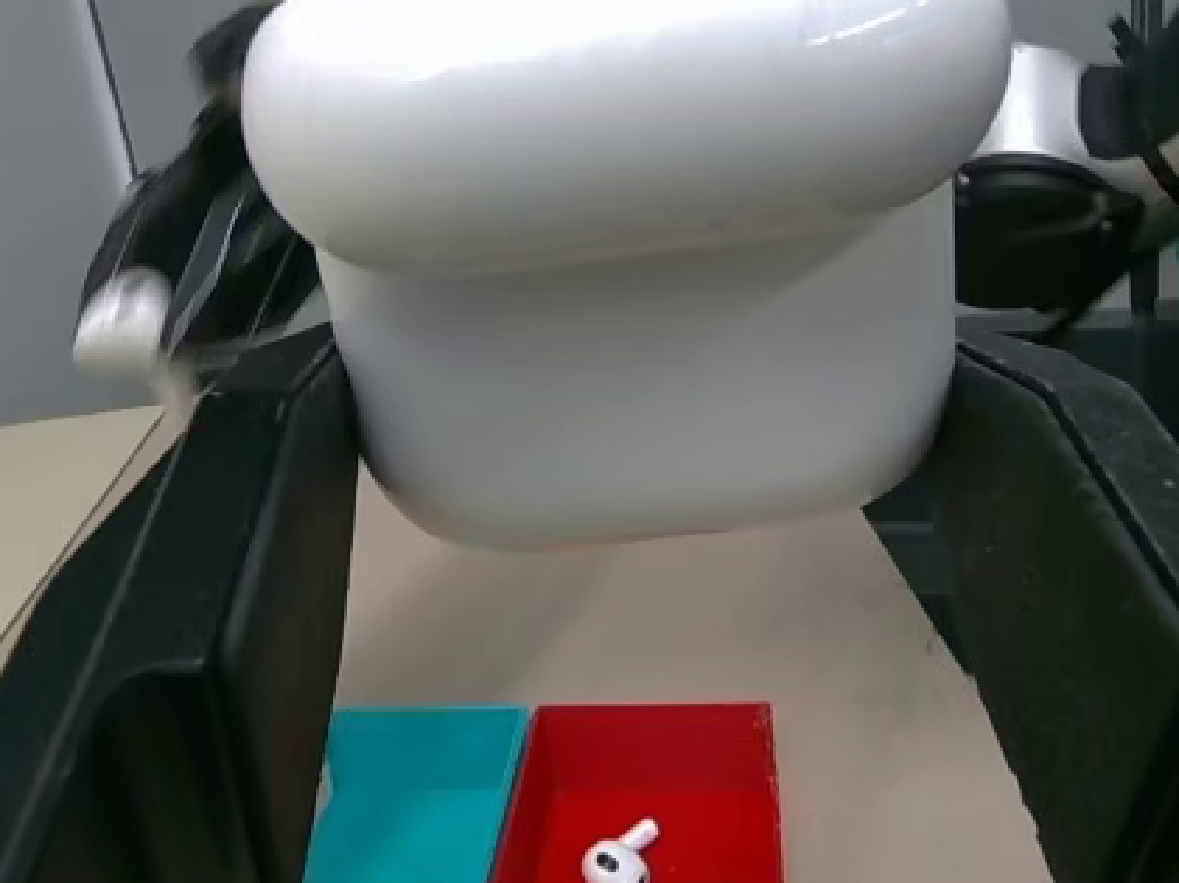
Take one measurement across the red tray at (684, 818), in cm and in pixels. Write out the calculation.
Real span: about 7.7 cm
Edges: (509, 821), (781, 817)
Span in the image = sqrt((781 - 509)^2 + (821 - 817)^2) = 272 px
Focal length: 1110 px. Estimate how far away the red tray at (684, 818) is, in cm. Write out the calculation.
Depth = focal length * real span / span in the image = 1110 * 7.7 / 272 = 31.4 cm
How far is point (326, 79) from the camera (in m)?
0.07
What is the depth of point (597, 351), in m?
0.09
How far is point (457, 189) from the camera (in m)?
0.07
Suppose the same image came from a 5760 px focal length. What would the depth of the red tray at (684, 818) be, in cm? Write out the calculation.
Depth = focal length * real span / span in the image = 5760 * 7.7 / 272 = 163.1 cm
